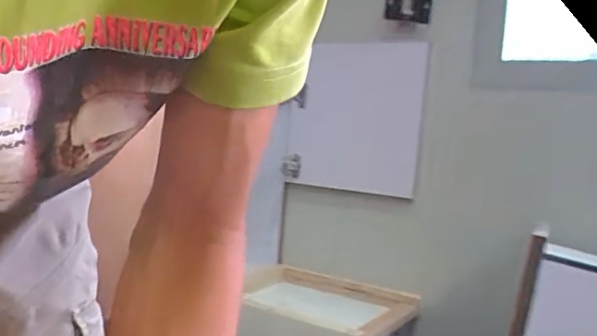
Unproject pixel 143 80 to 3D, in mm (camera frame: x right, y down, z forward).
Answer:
(-73, -41, 250)

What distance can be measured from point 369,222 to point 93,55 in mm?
1152

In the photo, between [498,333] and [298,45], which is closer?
[298,45]

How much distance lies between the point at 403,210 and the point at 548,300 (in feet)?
1.225

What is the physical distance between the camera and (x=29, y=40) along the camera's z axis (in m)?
0.209

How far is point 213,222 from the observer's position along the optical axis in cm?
31.6

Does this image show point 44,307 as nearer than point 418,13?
Yes

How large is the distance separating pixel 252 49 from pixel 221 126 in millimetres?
46

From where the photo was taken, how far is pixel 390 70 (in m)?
1.267

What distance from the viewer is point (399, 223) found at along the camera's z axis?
1.275 m

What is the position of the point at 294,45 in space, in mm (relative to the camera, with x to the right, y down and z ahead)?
(-2, -67, 291)

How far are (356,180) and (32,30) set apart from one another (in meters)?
1.096

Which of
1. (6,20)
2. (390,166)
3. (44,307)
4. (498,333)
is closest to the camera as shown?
(6,20)

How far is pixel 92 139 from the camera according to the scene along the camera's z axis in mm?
269

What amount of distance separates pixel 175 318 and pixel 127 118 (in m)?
0.113

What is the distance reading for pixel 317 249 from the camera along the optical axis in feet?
4.697

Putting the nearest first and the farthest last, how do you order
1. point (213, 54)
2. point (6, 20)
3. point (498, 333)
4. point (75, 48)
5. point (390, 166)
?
1. point (6, 20)
2. point (75, 48)
3. point (213, 54)
4. point (498, 333)
5. point (390, 166)

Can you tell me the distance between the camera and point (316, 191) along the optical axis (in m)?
1.475

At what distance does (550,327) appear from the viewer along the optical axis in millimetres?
1077

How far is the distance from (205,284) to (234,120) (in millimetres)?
98

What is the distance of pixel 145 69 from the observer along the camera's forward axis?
9.77 inches

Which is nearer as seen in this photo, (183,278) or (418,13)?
(183,278)

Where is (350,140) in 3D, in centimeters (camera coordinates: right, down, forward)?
(12.6, -6.6, 128.4)
